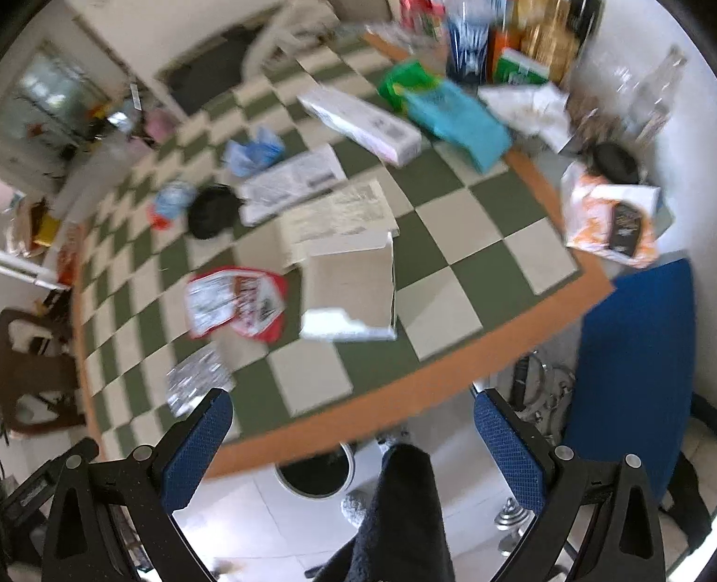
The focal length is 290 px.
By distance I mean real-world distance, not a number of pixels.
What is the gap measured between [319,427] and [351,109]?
0.361 metres

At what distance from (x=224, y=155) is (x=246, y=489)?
1183 mm

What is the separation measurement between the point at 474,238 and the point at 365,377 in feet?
0.572

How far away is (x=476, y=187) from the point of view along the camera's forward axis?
0.934 feet

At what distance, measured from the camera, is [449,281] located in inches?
10.45

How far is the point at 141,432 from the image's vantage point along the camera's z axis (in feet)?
0.920

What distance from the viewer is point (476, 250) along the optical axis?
0.879 ft

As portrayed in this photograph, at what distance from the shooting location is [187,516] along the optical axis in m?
0.893

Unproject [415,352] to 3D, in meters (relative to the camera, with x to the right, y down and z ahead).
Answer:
(0.052, 0.056, 0.253)

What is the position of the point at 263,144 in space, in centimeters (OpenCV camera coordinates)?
(-11.8, -18.8, 31.6)

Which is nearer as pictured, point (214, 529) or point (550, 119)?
point (550, 119)

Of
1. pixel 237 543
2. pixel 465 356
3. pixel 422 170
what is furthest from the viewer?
pixel 237 543

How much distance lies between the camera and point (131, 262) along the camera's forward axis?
35.6 cm

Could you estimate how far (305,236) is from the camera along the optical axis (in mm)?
300

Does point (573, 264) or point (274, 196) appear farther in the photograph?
point (274, 196)

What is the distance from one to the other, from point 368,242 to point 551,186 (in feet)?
0.767

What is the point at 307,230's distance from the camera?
301 millimetres
